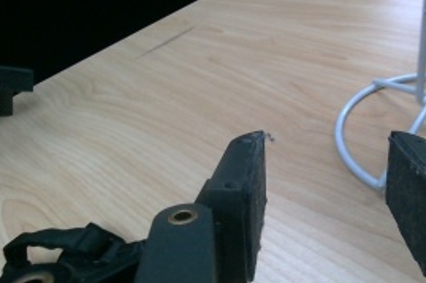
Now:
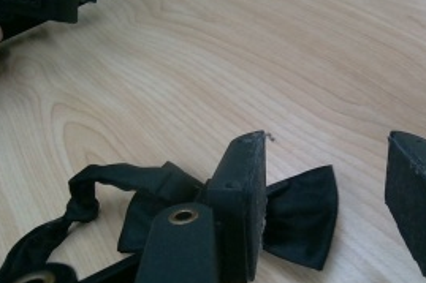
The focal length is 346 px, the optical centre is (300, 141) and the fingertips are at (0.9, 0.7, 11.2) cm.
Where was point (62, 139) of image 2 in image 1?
[1, 215]
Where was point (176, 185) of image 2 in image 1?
[92, 240]
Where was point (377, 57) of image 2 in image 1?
[263, 119]
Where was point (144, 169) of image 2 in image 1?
[68, 231]
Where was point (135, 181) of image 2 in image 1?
[58, 240]
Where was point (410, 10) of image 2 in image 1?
[293, 77]
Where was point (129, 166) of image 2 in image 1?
[55, 230]
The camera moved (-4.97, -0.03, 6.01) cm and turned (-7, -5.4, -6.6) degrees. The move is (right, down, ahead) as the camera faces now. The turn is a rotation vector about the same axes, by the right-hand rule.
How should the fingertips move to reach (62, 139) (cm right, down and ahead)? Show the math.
Match in image 1: (1, 215)
Lens distortion: small
With the camera's turn undone = (1, 215) rotated by (7, 5.4, 6.6) degrees = (53, 138)
Parallax in x = 53 - 62 = -9 px, too small to triangulate
Depth by eye ≈ 21.4 cm
Right of the camera ≈ -14.9 cm
Down from the camera ≈ -0.1 cm
Offset = (right, down, depth) - fingertips = (-14.9, -0.1, 21.4) - (0.9, 0.7, 11.2) = (-15.8, -0.8, 10.2) cm
Is that point where the fingertips would close? no
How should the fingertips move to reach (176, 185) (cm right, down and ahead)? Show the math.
Match in image 1: (92, 240)
Lens distortion: small
With the camera's turn undone = (92, 240) rotated by (7, 5.4, 6.6) degrees = (131, 171)
Parallax in x = 131 - 176 = -45 px
Pixels from centre = 131 - 300 = -169 px
Depth = (focal length · move right - pixels from centre · move ahead) / parallax = (346 · (-4.97) - (-169) · 6.01) / (-45) = (-1719.62 - (-1015.69)) / (-45) = -703.93 / (-45) = 15.6 cm
Right of the camera = (x - centre x) · depth / focal length = (176 - 300) · 15.6 / 346 = -5.6 cm
Down from the camera = (y - centre y) · depth / focal length = (185 - 141) · 15.6 / 346 = 2.0 cm
Offset = (right, down, depth) - fingertips = (-5.6, 2.0, 15.6) - (0.9, 0.7, 11.2) = (-6.5, 1.3, 4.4) cm
Is that point where the fingertips would close? no
